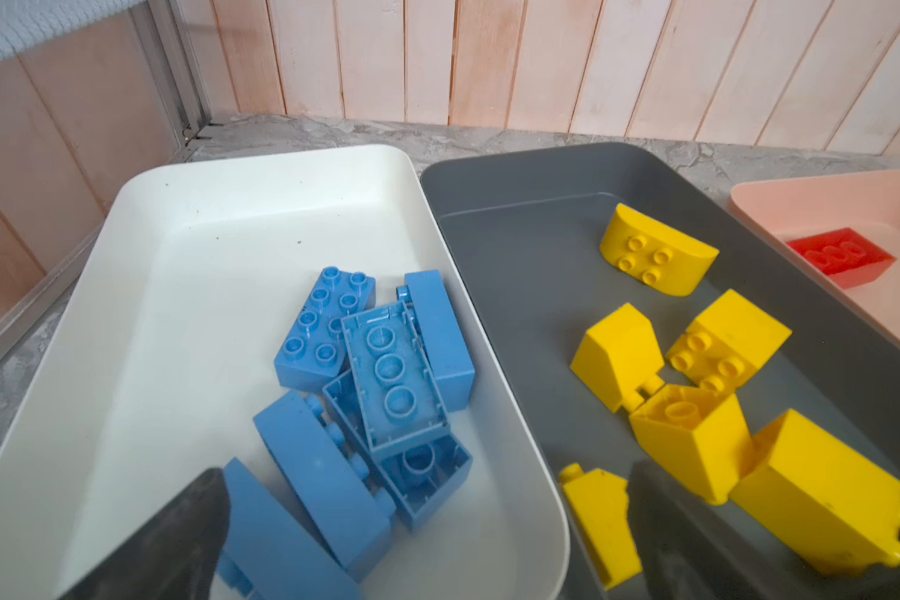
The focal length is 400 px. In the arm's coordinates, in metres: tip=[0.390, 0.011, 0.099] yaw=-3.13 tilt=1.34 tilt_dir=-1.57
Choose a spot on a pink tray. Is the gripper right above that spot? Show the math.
Pink tray: at (838, 197)
Going straight down, the gripper lands at: (420, 594)
Gap right in the image ≈ 0.318 m
Gap up in the image ≈ 0.219 m
Image right, in the arm's axes = (cos(yaw), sin(yaw)) = (cos(-3.13), sin(-3.13)) = (-1.000, -0.012)
Image up, in the arm's axes = (-sin(yaw), cos(yaw)) = (0.012, -1.000)
Move = gap right × image right + gap up × image up = 0.318 × (-1.000, -0.012) + 0.219 × (0.012, -1.000) = (-0.315, -0.223) m
New position = tip + move = (0.390, 0.011) + (-0.315, -0.223) = (0.075, -0.212) m
Length of the move = √((-0.315)² + (-0.223)²) = 0.386 m
Lined up (within 0.02 m)? 0.386 ≥ 0.02, so no
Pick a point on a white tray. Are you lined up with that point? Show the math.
White tray: at (212, 233)
Going straight down, the gripper lands at: (420, 594)
Gap right in the image ≈ -0.148 m
Gap up in the image ≈ 0.192 m
Image right, in the arm's axes = (cos(yaw), sin(yaw)) = (cos(-3.13), sin(-3.13)) = (-1.000, -0.012)
Image up, in the arm's axes = (-sin(yaw), cos(yaw)) = (0.012, -1.000)
Move = gap right × image right + gap up × image up = -0.148 × (-1.000, -0.012) + 0.192 × (0.012, -1.000) = (0.150, -0.190) m
New position = tip + move = (0.390, 0.011) + (0.150, -0.190) = (0.540, -0.179) m
Length of the move = √(0.150² + (-0.190)²) = 0.242 m
Lined up (within 0.02 m)? 0.242 ≥ 0.02, so no
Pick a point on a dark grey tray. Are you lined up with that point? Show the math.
Dark grey tray: at (525, 246)
Going straight down, the gripper lands at: (420, 594)
Gap right in the image ≈ 0.074 m
Gap up in the image ≈ 0.186 m
Image right, in the arm's axes = (cos(yaw), sin(yaw)) = (cos(-3.13), sin(-3.13)) = (-1.000, -0.012)
Image up, in the arm's axes = (-sin(yaw), cos(yaw)) = (0.012, -1.000)
Move = gap right × image right + gap up × image up = 0.074 × (-1.000, -0.012) + 0.186 × (0.012, -1.000) = (-0.072, -0.187) m
New position = tip + move = (0.390, 0.011) + (-0.072, -0.187) = (0.318, -0.176) m
Length of the move = √((-0.072)² + (-0.187)²) = 0.200 m
Lined up (within 0.02 m)? 0.200 ≥ 0.02, so no
